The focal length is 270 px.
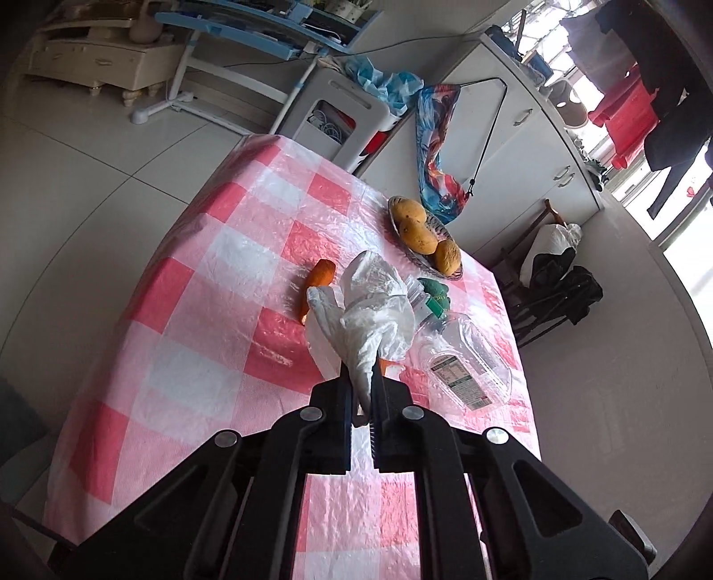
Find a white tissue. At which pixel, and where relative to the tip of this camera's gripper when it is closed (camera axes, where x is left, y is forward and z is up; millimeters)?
(370, 308), offset (-7, -13, 27)

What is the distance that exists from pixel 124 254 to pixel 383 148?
1.022m

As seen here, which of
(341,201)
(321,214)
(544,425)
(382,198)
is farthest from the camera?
(544,425)

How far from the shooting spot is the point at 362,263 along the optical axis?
14.2 centimetres

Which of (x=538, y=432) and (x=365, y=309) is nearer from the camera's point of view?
(x=365, y=309)

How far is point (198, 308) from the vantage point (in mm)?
156

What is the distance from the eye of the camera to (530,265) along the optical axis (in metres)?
1.153

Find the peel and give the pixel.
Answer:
(319, 281)

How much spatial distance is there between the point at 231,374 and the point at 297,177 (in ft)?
0.784

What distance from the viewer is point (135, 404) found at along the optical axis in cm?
10.1

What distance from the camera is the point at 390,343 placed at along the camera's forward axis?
0.393 ft

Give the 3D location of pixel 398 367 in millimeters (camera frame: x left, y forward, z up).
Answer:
(-39, 235, -69)

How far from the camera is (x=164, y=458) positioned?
95 mm

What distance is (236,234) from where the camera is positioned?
205 millimetres

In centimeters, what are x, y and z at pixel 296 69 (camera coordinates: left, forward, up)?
(26.0, 91.4, 98.4)

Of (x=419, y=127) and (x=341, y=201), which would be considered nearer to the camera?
(x=341, y=201)

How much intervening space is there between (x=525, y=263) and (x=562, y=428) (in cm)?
88.0

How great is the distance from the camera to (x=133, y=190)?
1.924ft

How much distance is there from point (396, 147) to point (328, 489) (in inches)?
46.06
